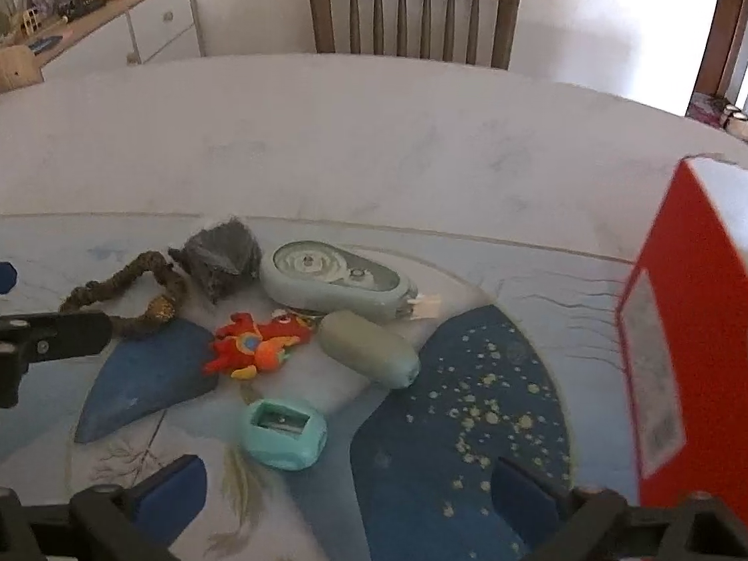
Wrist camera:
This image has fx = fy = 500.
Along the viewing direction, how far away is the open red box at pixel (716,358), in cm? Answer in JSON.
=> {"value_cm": 15.0}
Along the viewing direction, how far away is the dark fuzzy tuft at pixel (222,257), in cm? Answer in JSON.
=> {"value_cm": 26.7}
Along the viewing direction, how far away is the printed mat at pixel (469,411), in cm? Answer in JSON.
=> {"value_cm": 23.0}
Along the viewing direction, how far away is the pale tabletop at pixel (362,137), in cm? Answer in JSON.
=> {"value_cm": 37.8}
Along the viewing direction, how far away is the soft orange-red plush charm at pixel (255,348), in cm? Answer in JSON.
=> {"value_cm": 24.0}
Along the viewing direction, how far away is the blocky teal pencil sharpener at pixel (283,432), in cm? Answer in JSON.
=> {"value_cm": 20.5}
